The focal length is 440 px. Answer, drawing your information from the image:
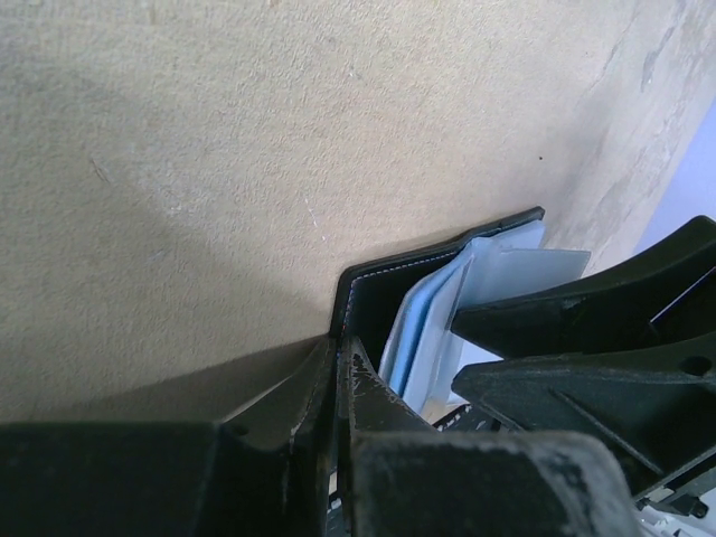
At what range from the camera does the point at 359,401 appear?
0.290 feet

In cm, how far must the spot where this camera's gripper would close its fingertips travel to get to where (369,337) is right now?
1.5

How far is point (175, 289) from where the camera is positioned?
0.10m

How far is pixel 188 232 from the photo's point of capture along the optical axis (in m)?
0.09

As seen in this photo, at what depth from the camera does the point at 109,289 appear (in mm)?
85

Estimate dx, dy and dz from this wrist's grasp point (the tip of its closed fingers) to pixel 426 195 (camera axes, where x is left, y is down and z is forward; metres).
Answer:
(-0.030, -0.052, 0.006)

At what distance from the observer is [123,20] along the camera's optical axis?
68 millimetres

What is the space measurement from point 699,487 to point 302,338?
0.16 m

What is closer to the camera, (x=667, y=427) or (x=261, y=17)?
(x=261, y=17)

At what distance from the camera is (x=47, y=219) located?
7.2 cm

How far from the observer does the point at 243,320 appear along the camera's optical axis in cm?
11.6

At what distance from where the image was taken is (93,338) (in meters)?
0.09

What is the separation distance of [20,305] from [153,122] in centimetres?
4.0

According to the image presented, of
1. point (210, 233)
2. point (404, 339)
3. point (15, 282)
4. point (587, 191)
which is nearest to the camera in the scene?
point (15, 282)

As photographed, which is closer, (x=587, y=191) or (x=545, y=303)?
(x=545, y=303)

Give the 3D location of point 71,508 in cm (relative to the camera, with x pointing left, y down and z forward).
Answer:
(2.0, 1.6, 2.9)

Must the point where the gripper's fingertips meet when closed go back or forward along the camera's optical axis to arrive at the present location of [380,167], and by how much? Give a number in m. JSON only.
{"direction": "back", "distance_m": 0.018}

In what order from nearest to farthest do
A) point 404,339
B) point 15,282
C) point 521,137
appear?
point 15,282 < point 404,339 < point 521,137

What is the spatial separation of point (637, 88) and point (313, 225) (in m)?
0.27

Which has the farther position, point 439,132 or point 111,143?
point 439,132

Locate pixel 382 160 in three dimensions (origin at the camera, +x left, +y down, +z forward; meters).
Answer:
(-0.005, -0.033, 0.128)

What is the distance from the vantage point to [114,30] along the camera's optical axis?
68 millimetres

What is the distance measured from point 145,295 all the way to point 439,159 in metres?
0.10

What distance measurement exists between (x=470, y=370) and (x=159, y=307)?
0.387 ft

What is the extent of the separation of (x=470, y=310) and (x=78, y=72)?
171 millimetres

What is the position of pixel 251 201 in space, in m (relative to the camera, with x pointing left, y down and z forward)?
(0.026, -0.016, 0.101)

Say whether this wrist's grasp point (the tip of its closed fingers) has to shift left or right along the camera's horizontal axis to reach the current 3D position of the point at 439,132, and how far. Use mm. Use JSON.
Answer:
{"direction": "right", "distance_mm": 33}
